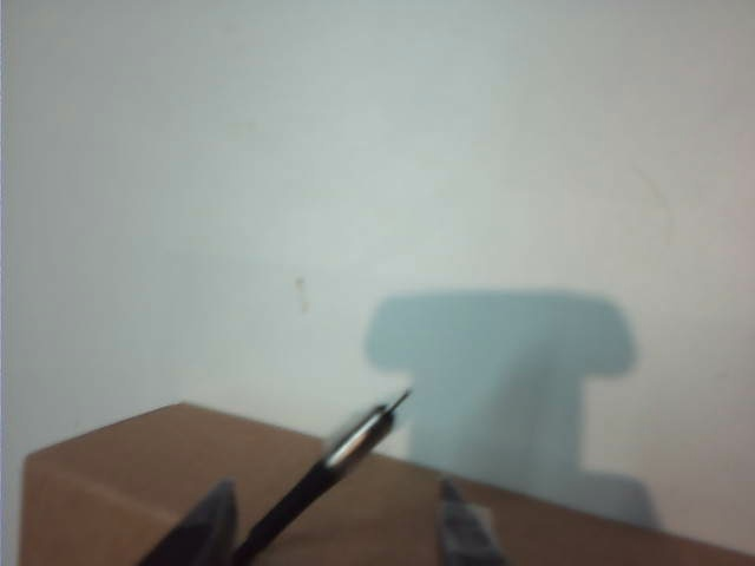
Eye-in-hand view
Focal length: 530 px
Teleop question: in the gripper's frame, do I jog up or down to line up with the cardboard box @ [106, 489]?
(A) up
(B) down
B
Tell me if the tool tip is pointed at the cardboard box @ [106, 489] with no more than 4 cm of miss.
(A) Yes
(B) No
B
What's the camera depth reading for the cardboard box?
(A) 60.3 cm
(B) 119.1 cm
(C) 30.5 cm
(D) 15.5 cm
D
